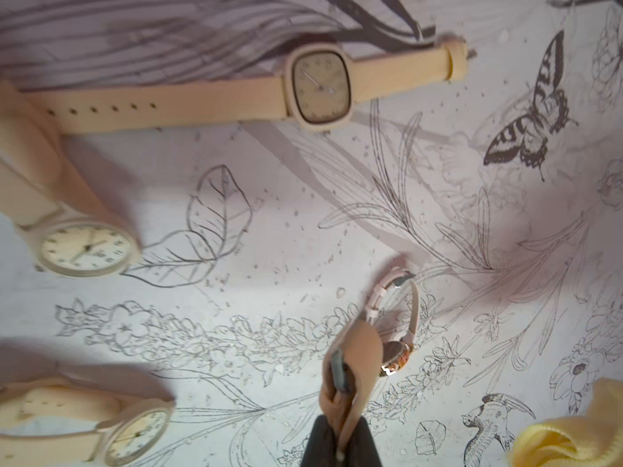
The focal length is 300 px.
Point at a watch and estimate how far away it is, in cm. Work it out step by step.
Location: (131, 418)
Endpoints: (57, 377), (61, 462)
Apparent size = √((61 − 57)² + (462 − 377)²) = 85 px
Physical size ≈ 3.5 cm
Distance from the camera = focal length × physical size / apparent size = 300 × 3.5 / 85 = 12.4 cm
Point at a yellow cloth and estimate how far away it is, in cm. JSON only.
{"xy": [596, 464], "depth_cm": 14.0}
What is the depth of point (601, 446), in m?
0.140
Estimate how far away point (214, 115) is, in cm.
13.2
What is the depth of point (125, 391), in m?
0.154
